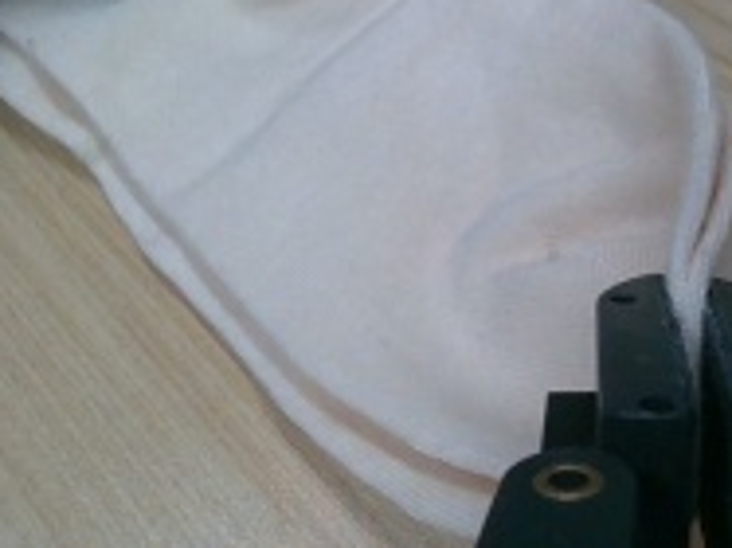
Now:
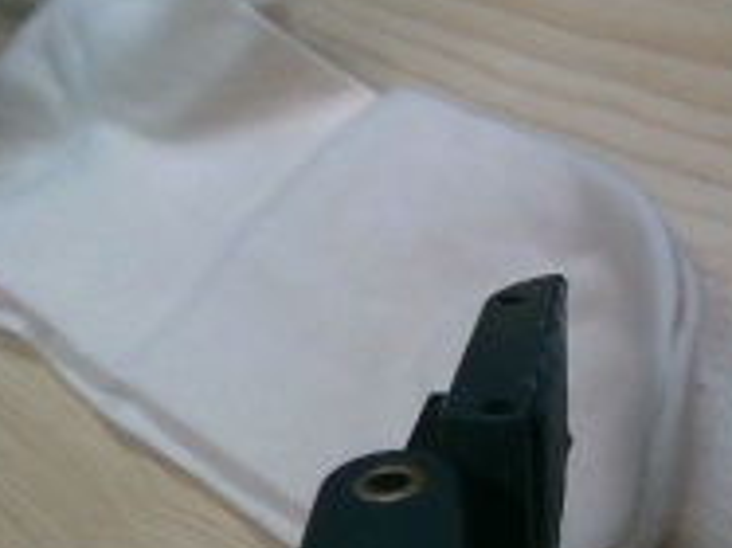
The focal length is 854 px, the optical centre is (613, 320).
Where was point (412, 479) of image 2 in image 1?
on the gripper
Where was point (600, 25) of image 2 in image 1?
out of view
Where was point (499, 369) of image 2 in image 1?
on the gripper
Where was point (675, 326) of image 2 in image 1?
moved
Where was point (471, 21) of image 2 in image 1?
out of view
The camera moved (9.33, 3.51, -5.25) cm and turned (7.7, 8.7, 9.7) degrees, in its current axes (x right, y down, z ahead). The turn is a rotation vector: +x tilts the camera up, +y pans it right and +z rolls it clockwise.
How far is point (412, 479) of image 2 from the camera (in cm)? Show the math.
Match in image 1: it moves with the camera, so can't triangulate
Depth by eye: about 7.0 cm
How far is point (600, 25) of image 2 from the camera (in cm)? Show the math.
Match in image 1: out of view, so can't triangulate
Depth by eye: about 20.4 cm
